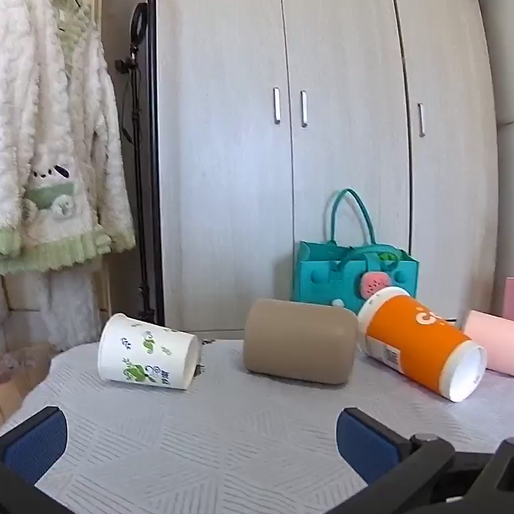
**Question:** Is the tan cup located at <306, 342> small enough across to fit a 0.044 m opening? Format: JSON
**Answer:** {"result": false}

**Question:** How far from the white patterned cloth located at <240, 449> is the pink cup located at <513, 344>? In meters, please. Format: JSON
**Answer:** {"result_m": 0.330}

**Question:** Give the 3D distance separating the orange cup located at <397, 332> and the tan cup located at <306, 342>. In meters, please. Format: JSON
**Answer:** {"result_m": 0.101}

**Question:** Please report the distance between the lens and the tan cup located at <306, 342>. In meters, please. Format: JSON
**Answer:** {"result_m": 0.386}

